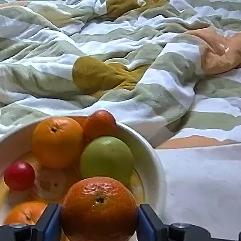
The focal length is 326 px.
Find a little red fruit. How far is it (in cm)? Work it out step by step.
Position in the image: (19, 175)
Opposite edges: (14, 161), (24, 191)
Size in pixels = √((24 − 14)² + (191 − 161)²) = 32 px
Real size ≈ 3.2 cm
Distance from the camera = focal length × real size / size in pixels = 326 × 3.2 / 32 = 32.6 cm
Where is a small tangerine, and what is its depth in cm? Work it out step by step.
Position in the image: (100, 124)
Opposite edges: (83, 129), (116, 121)
Size in pixels = √((116 − 83)² + (129 − 121)²) = 34 px
Real size ≈ 3.4 cm
Distance from the camera = focal length × real size / size in pixels = 326 × 3.4 / 34 = 32.6 cm
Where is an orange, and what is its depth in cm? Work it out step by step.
Position in the image: (98, 214)
Opposite edges: (61, 209), (137, 216)
Size in pixels = √((137 − 61)² + (216 − 209)²) = 76 px
Real size ≈ 3.1 cm
Distance from the camera = focal length × real size / size in pixels = 326 × 3.1 / 76 = 13.3 cm
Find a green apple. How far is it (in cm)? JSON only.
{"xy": [107, 160], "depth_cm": 29.8}
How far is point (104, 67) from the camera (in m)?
0.74
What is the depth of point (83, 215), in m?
0.12
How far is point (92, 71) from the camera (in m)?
0.74
